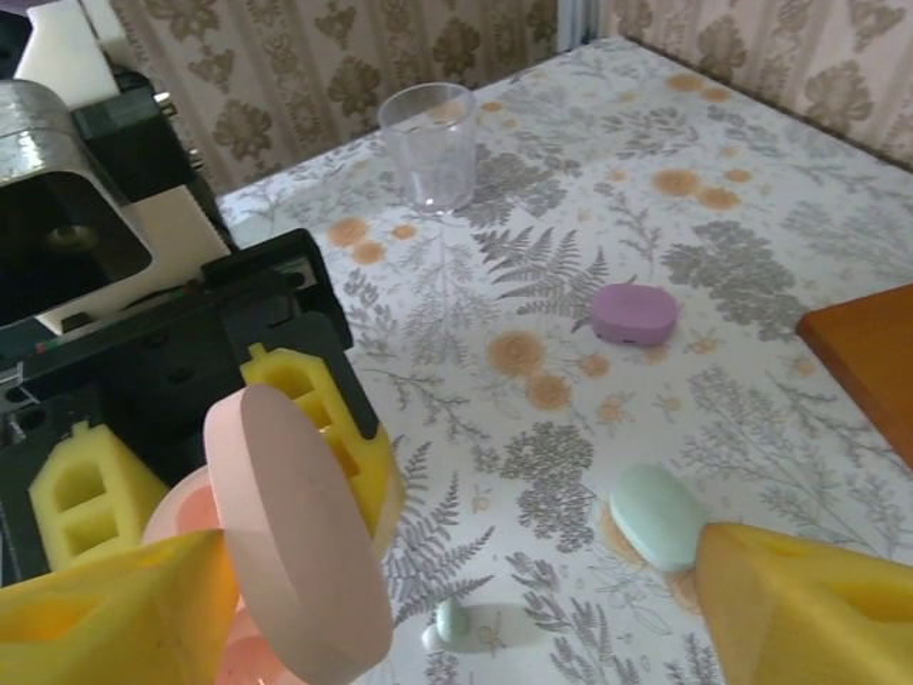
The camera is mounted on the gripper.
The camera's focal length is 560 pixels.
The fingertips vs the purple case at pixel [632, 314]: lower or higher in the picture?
lower
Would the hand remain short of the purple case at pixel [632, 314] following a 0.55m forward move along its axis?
no
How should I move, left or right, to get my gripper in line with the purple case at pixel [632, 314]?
right
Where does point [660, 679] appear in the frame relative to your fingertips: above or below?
below
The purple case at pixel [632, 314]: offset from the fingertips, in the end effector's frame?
0.120m right, 0.074m down and 0.288m forward
